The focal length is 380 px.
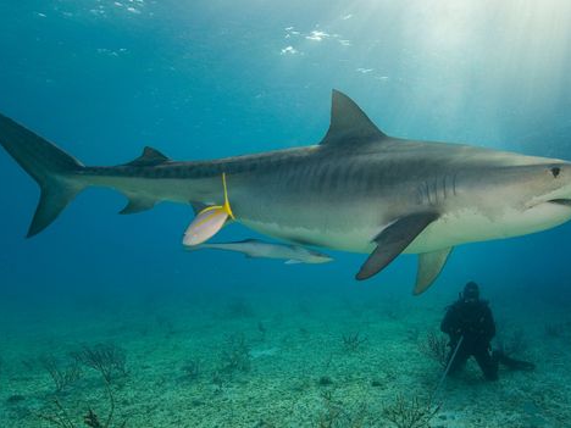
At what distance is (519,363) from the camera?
654 centimetres

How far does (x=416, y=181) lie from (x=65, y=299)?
36.3m

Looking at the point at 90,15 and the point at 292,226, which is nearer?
the point at 292,226

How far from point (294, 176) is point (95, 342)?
469 inches

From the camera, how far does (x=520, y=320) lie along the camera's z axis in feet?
43.7

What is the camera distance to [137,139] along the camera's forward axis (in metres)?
53.3

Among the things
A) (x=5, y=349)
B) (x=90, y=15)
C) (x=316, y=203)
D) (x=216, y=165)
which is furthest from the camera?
(x=90, y=15)

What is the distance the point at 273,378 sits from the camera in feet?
22.7

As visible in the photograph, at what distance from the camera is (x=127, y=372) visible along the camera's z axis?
7.91m

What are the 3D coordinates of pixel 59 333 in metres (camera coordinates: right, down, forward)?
(-8.84, 4.71, 15.91)

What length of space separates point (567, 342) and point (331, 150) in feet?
29.9

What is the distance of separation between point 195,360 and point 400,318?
26.9 ft

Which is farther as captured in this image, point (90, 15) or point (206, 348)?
point (90, 15)

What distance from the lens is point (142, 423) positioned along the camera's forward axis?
17.3 ft

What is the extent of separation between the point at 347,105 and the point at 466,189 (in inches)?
80.4

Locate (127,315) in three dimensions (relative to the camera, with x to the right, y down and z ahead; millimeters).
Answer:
(-8134, 5264, 20681)

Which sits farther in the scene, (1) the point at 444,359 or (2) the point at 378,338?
(2) the point at 378,338

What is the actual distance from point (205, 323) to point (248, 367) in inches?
332

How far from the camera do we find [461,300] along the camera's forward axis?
6.44 metres

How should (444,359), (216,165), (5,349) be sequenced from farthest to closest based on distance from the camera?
(5,349)
(444,359)
(216,165)

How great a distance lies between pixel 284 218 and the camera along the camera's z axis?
4381mm

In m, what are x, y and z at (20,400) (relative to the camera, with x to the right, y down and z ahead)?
(-4.36, 3.09, 6.75)

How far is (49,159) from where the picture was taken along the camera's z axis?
17.6 feet
